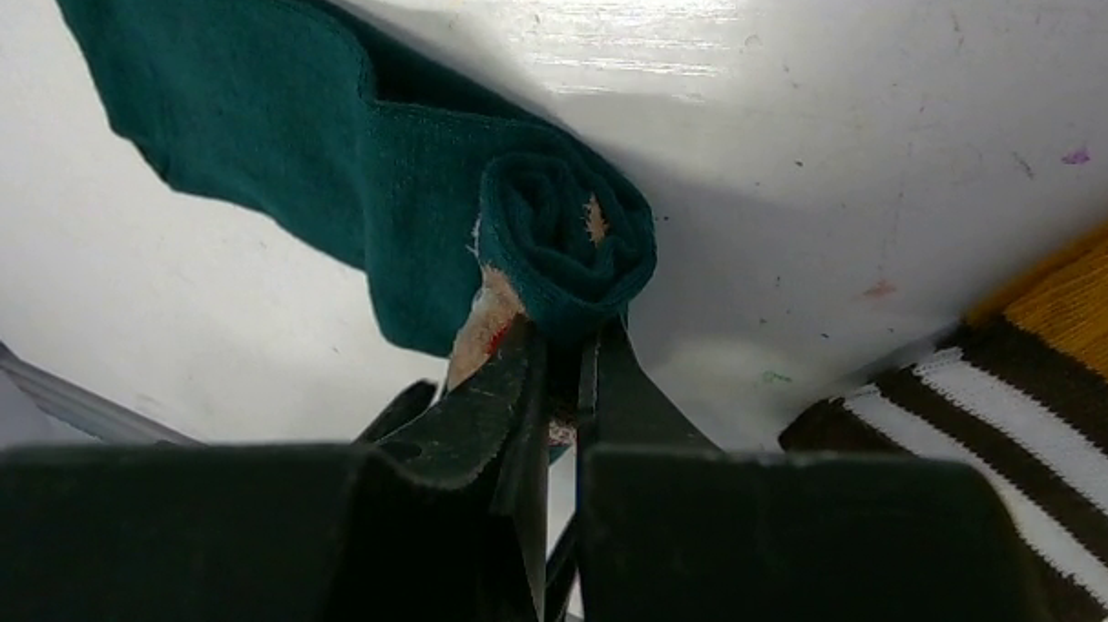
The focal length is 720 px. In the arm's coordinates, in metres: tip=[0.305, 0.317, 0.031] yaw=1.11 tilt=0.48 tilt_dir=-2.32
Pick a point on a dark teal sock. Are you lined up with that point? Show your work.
Dark teal sock: pixel (274, 104)
Where the gripper would land: (612, 259)
Gap right in the image ≈ -0.084 m
Gap up in the image ≈ 0.023 m
Image right, in the arm's axes = (cos(yaw), sin(yaw)) = (cos(1.11), sin(1.11)) = (0.445, 0.896)
Image up, in the arm's axes = (-sin(yaw), cos(yaw)) = (-0.896, 0.445)
Move = gap right · image right + gap up · image up = -0.084 · (0.445, 0.896) + 0.023 · (-0.896, 0.445) = (-0.058, -0.065) m
Target = tip + move = (0.305, 0.317) + (-0.058, -0.065) = (0.247, 0.252) m
Length of the move = √((-0.058)² + (-0.065)²) = 0.087 m
Lined up (within 0.02 m)? 0.087 ≥ 0.02, so no
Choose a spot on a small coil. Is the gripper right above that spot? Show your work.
Small coil: pixel (570, 228)
Where the gripper would land: (612, 259)
Gap right in the image ≈ -0.001 m
Gap up in the image ≈ 0.024 m
Image right, in the arm's axes = (cos(yaw), sin(yaw)) = (cos(1.11), sin(1.11)) = (0.445, 0.896)
Image up, in the arm's axes = (-sin(yaw), cos(yaw)) = (-0.896, 0.445)
Move = gap right · image right + gap up · image up = -0.001 · (0.445, 0.896) + 0.024 · (-0.896, 0.445) = (-0.022, 0.010) m
Target = tip + move = (0.305, 0.317) + (-0.022, 0.010) = (0.283, 0.327) m
Length of the move = √((-0.022)² + 0.010²) = 0.024 m
Lined up (within 0.02 m)? 0.024 ≥ 0.02, so no
